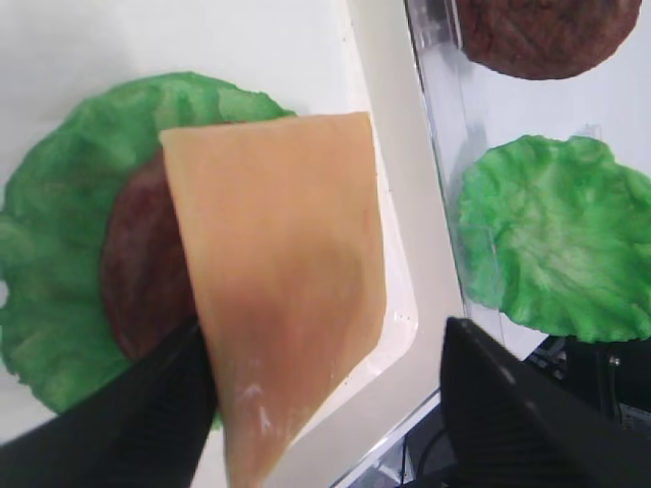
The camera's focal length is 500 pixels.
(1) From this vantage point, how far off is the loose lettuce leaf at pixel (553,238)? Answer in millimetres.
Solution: 259
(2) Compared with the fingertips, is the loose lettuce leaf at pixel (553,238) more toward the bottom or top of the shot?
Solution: top
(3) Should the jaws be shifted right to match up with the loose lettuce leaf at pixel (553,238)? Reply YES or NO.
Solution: YES
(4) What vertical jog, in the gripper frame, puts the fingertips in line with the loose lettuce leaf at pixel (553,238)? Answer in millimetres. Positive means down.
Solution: 32
